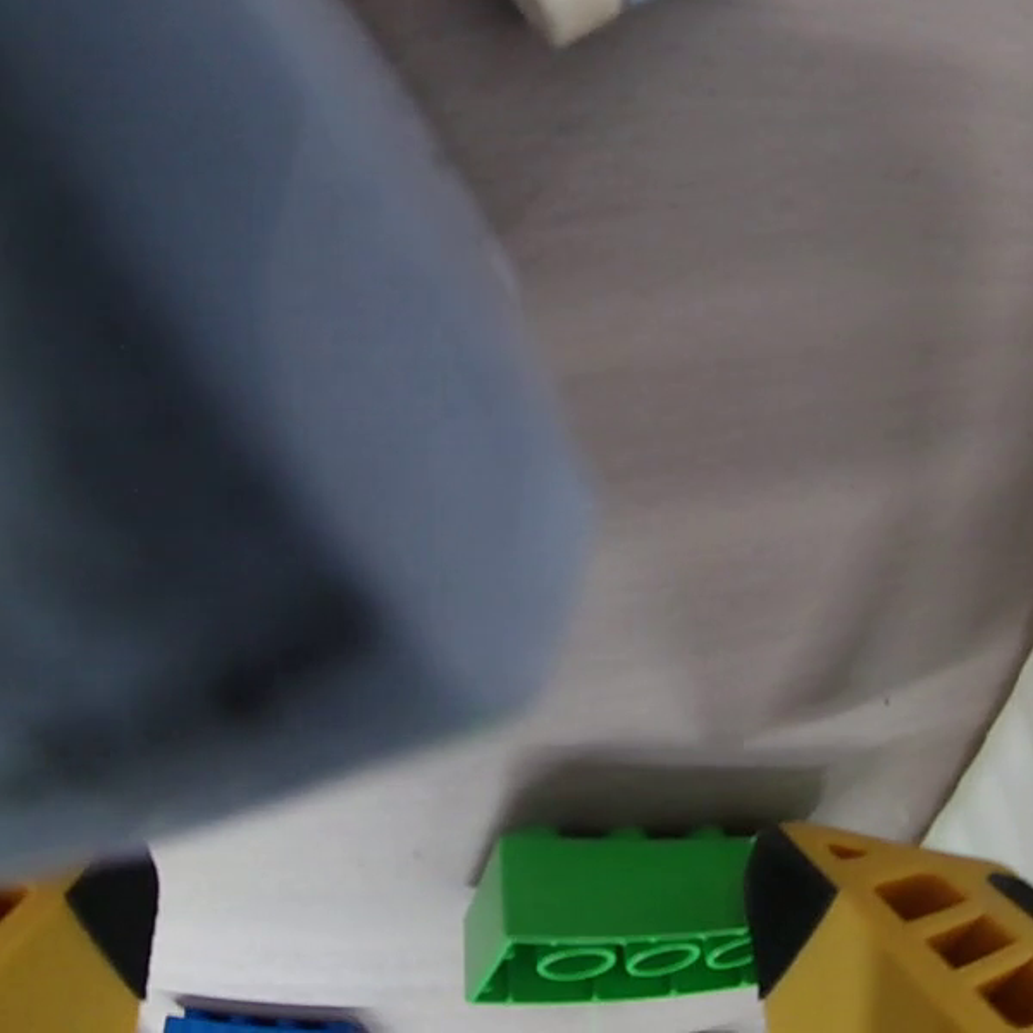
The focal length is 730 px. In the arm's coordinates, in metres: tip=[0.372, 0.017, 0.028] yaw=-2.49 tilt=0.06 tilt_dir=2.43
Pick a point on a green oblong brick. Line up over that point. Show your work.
Green oblong brick: pixel (605, 932)
Going straight down, the gripper lands at: (475, 800)
Offset right in the picture ≈ 0.018 m
Offset up in the picture ≈ -0.009 m
Picture right, in the arm's axes = (cos(yaw), sin(yaw)) = (cos(-2.49), sin(-2.49)) = (-0.795, -0.606)
Picture up, in the arm's axes = (-sin(yaw), cos(yaw)) = (0.606, -0.795)
Move = offset right * picture right + offset up * picture up = 0.018 * (-0.795, -0.606) + (-0.009) * (0.606, -0.795) = (-0.020, -0.004) m
Target = tip + move = (0.372, 0.017) + (-0.020, -0.004) = (0.352, 0.013) m
Length of the move = sqrt((-0.020)^2 + (-0.004)^2) = 0.02040 m
Already lined up (within 0.02 m)? 0.02040 >= 0.02, so no
